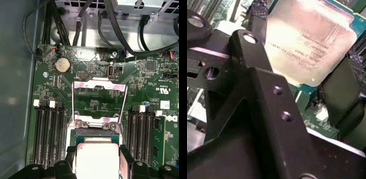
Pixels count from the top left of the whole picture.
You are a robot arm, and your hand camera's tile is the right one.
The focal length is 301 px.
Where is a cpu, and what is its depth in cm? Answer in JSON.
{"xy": [313, 32], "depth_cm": 14.0}
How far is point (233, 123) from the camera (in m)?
0.091
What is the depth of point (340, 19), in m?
0.139
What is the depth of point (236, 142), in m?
0.072
